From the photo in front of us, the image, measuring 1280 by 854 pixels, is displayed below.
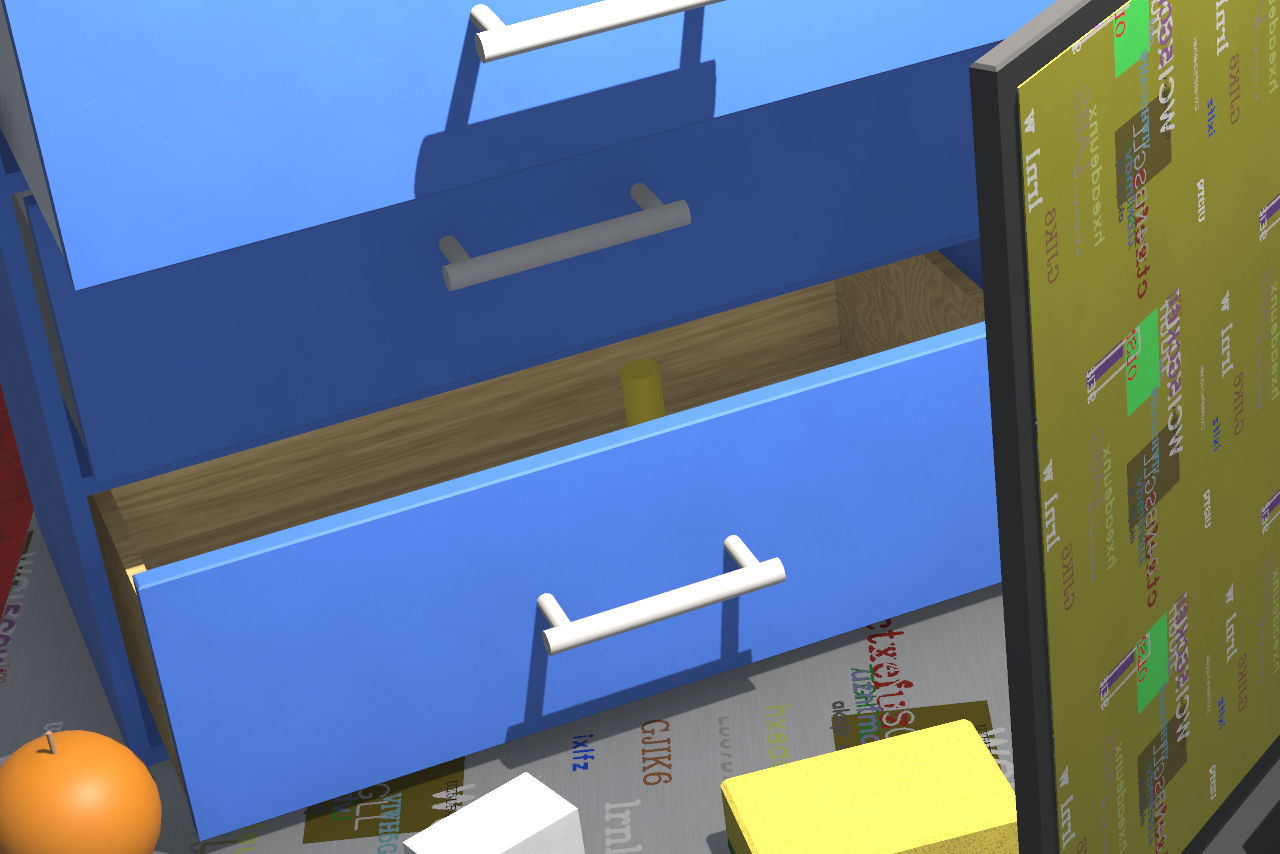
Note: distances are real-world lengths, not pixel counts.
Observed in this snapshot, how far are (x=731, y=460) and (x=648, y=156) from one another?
5.30 inches

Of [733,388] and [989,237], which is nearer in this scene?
[989,237]

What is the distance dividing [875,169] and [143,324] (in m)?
0.330

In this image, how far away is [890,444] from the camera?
1268 millimetres

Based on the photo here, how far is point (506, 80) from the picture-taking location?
107.5 cm

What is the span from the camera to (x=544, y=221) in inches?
48.59

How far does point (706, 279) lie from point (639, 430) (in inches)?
3.51

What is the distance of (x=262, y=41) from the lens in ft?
3.391

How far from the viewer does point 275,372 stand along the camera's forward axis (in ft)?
4.002

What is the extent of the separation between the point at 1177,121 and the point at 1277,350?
0.120 m

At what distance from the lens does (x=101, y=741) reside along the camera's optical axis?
120.9 cm

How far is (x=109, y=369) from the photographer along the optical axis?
1.191 metres

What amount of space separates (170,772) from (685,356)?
0.365 m

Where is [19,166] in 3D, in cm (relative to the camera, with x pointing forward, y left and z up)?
(115.5, 24.7, 10.4)

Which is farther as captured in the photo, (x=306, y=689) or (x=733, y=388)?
(x=733, y=388)

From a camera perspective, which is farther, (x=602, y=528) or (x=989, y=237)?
(x=602, y=528)

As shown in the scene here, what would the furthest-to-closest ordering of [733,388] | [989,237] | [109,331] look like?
[733,388], [109,331], [989,237]

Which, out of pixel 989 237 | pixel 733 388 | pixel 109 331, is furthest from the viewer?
pixel 733 388

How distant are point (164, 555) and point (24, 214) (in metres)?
0.274

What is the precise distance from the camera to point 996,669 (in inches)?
50.67

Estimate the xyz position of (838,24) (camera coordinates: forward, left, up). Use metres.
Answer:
(1.116, -0.076, 0.155)

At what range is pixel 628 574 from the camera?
4.096 ft

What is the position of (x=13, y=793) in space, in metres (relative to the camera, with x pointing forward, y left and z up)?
(1.187, 0.257, -0.150)
